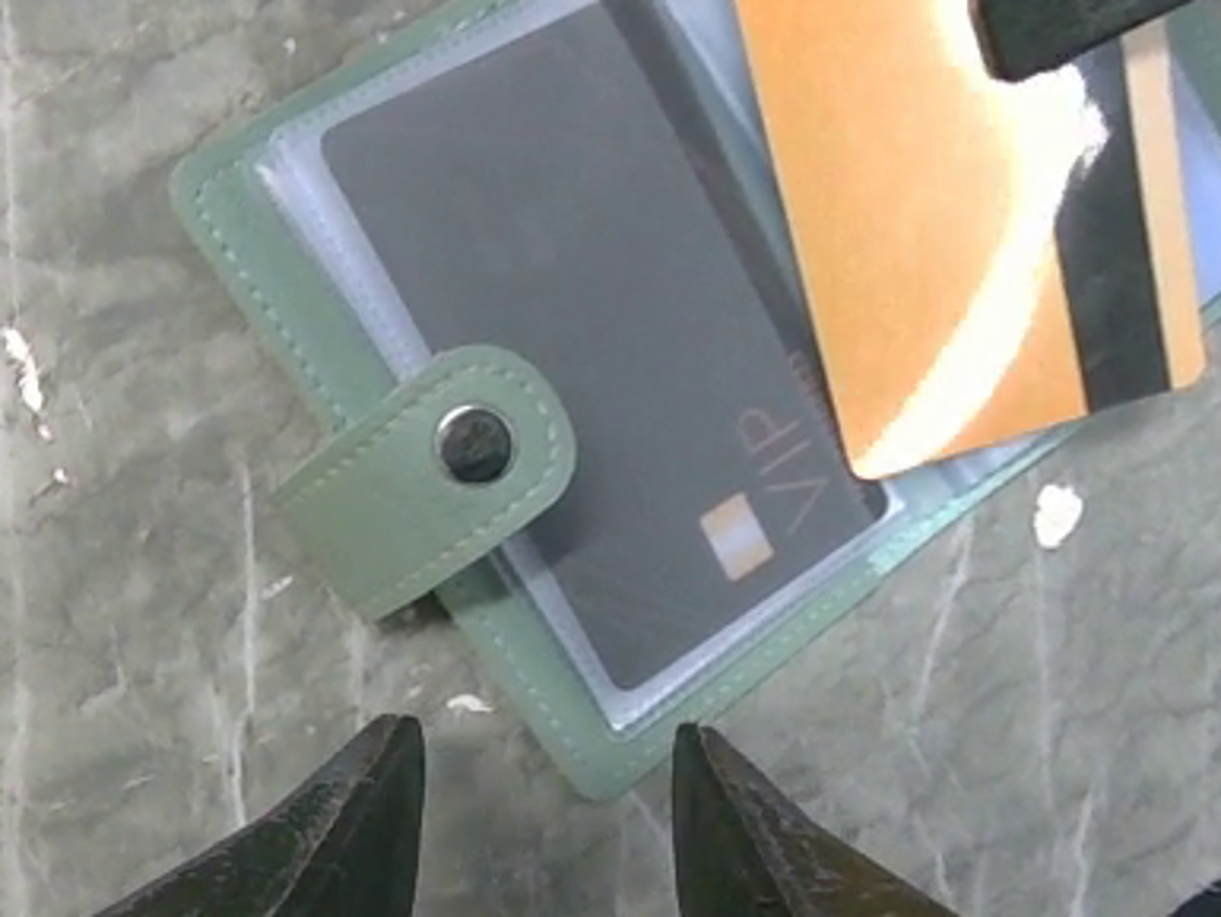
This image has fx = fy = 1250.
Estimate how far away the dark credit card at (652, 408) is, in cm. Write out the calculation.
Physical size ≈ 8.6 cm
Edge pixels: (479, 61), (751, 606)
Size in the image = √((751 - 479)² + (606 - 61)²) = 609 px
Depth = focal length · physical size / size in the image = 1250 · 8.6 / 609 = 17.7 cm
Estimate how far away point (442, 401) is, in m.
0.145
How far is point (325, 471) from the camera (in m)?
0.151
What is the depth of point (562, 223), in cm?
17.3
